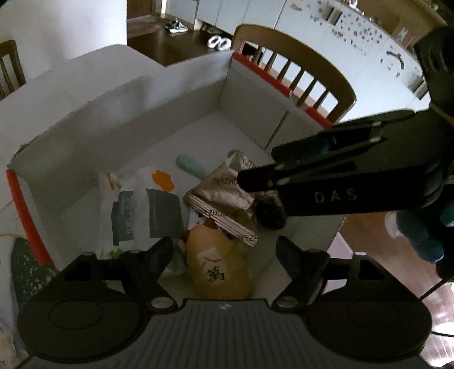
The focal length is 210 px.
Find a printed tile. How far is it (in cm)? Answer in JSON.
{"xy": [218, 264], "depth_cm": 15.6}
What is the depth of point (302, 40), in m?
1.335
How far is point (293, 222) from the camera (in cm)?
25.0
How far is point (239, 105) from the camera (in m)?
0.284
